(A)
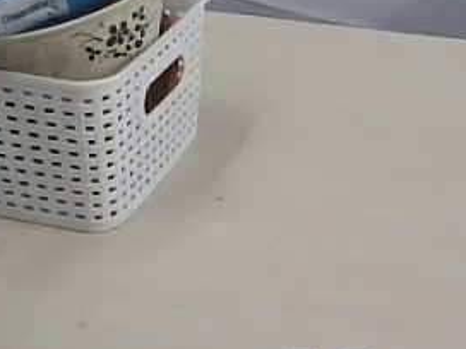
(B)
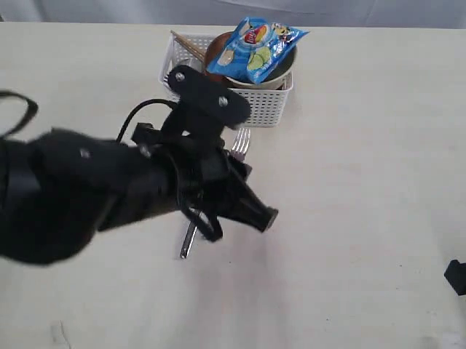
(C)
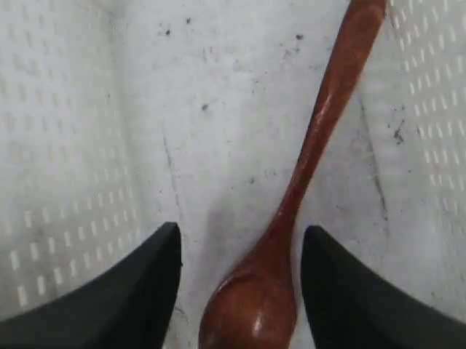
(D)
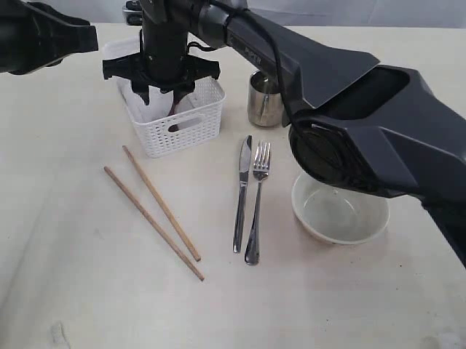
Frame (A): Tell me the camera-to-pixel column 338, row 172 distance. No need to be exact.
50cm
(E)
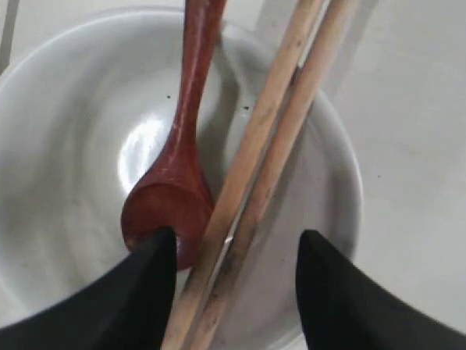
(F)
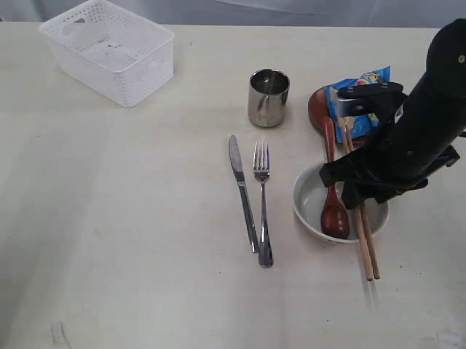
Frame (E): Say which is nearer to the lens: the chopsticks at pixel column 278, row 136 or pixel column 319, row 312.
pixel column 319, row 312
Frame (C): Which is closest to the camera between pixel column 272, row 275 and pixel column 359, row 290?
pixel column 359, row 290
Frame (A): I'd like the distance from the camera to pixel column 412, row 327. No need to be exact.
39cm
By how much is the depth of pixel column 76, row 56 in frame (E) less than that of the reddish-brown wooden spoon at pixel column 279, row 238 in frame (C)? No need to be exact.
3cm
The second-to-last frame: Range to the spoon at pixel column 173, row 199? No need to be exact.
15cm
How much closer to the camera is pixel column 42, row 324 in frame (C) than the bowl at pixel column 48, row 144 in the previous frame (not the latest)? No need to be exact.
9cm
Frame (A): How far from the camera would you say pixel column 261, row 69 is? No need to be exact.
62cm
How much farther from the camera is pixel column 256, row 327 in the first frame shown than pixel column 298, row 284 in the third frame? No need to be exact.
23cm
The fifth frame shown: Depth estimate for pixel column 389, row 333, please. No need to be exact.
7cm
